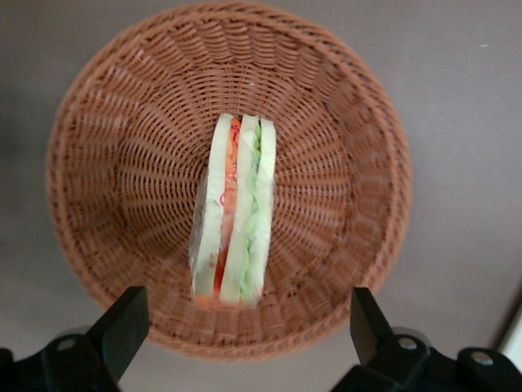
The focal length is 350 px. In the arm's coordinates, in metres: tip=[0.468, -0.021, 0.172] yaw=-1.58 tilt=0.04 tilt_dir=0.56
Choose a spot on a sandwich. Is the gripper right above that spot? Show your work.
Sandwich: pixel (234, 222)
Where the gripper would land: (261, 244)
Gap right in the image ≈ -0.019 m
Gap up in the image ≈ 0.014 m
Image right, in the arm's axes = (cos(yaw), sin(yaw)) = (cos(-1.58), sin(-1.58)) = (-0.009, -1.000)
Image up, in the arm's axes = (-sin(yaw), cos(yaw)) = (1.000, -0.009)
Move = gap right × image right + gap up × image up = -0.019 × (-0.009, -1.000) + 0.014 × (1.000, -0.009) = (0.014, 0.019) m
New position = tip + move = (0.468, -0.021) + (0.014, 0.019) = (0.482, -0.002) m
Length of the move = √(0.014² + 0.019²) = 0.024 m
Lined up (within 0.02 m)? 0.024 ≥ 0.02, so no
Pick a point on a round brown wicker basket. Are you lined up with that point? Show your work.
Round brown wicker basket: pixel (96, 167)
Where the gripper would land: (261, 244)
Gap right in the image ≈ -0.150 m
Gap up in the image ≈ 0.047 m
Image right, in the arm's axes = (cos(yaw), sin(yaw)) = (cos(-1.58), sin(-1.58)) = (-0.009, -1.000)
Image up, in the arm's axes = (-sin(yaw), cos(yaw)) = (1.000, -0.009)
Move = gap right × image right + gap up × image up = -0.150 × (-0.009, -1.000) + 0.047 × (1.000, -0.009) = (0.048, 0.150) m
New position = tip + move = (0.468, -0.021) + (0.048, 0.150) = (0.516, 0.129) m
Length of the move = √(0.048² + 0.150²) = 0.157 m
Lined up (within 0.02 m)? 0.157 ≥ 0.02, so no
